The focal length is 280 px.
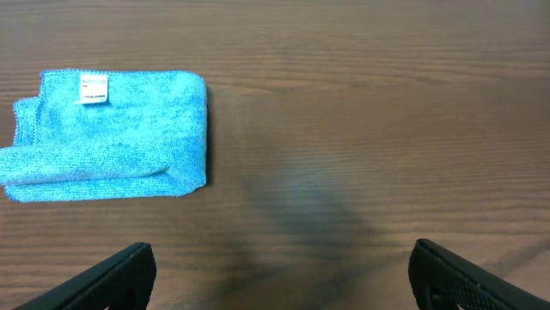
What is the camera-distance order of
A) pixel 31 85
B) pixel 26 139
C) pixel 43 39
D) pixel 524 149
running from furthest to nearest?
1. pixel 43 39
2. pixel 31 85
3. pixel 524 149
4. pixel 26 139

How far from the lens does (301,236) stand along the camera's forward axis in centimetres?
21.0

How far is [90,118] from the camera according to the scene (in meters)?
0.241

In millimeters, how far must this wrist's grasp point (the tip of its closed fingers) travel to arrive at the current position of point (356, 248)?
129

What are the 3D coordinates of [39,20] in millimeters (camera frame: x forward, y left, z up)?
(383, 330, 187)

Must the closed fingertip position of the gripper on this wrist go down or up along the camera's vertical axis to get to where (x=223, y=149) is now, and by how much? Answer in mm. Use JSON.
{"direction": "up", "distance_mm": 39}

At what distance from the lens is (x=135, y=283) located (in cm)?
8.4

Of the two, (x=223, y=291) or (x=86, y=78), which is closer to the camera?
(x=223, y=291)

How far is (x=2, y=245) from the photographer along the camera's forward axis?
0.665 feet

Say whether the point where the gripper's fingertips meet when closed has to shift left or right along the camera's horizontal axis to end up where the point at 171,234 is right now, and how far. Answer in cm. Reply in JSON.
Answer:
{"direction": "left", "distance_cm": 7.9}

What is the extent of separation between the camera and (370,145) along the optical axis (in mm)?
261

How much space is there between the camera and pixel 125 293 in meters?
0.079

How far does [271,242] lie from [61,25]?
16.30 inches

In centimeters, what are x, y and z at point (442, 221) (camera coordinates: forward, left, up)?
(21.8, -13.0, -5.2)

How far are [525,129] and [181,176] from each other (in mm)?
331

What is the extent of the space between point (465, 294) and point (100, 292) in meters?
0.090

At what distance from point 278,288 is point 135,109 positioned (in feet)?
0.623

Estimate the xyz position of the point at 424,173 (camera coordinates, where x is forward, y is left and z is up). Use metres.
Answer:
(0.244, -0.129, -0.016)

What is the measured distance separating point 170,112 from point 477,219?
0.266 meters

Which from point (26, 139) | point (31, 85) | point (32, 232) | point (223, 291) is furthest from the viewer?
point (31, 85)

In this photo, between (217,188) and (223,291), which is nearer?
(223,291)

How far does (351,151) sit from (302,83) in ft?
0.339

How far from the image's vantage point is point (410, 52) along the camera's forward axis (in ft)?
1.152

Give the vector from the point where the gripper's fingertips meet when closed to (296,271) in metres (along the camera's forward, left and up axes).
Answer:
(0.100, -0.015, -0.048)

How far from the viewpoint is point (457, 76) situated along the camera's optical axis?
0.324 metres

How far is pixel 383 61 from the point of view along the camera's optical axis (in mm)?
338
